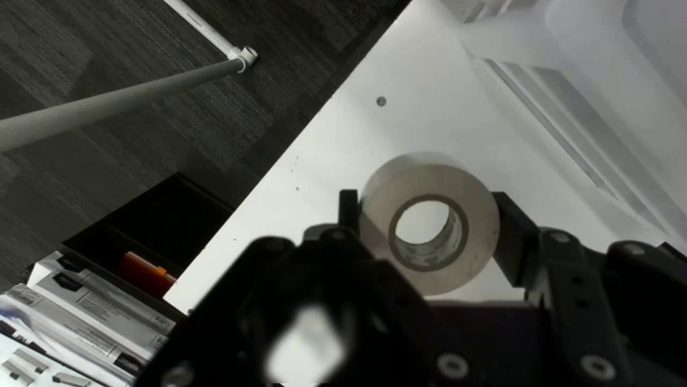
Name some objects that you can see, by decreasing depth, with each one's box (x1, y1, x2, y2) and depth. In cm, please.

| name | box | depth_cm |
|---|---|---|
| white metal pole | [164, 0, 242, 59] | 105.1 |
| black open box | [61, 173, 234, 321] | 102.8 |
| orange plastic object | [119, 252, 176, 299] | 91.3 |
| white cardboard box | [0, 284, 145, 381] | 68.3 |
| white cardboard box | [0, 316, 130, 387] | 67.5 |
| white metal pole | [0, 57, 254, 153] | 45.4 |
| white plastic bin | [443, 0, 687, 249] | 14.5 |

